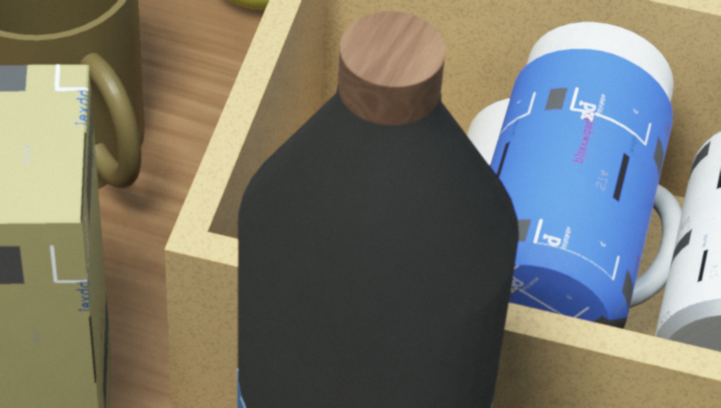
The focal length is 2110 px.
Along the viewing direction, how far away is the jar @ x=584, y=167, in cm? Digits only.
80.7
Which one is closer up, pixel x=170, y=15 or the bottle @ x=375, y=243?
bottle @ x=375, y=243
Which is nearest the camera out of pixel x=549, y=165 and pixel x=219, y=104?
pixel x=549, y=165
What is the distance between the camera and pixel x=75, y=56, in cm? Digits only.
89.7
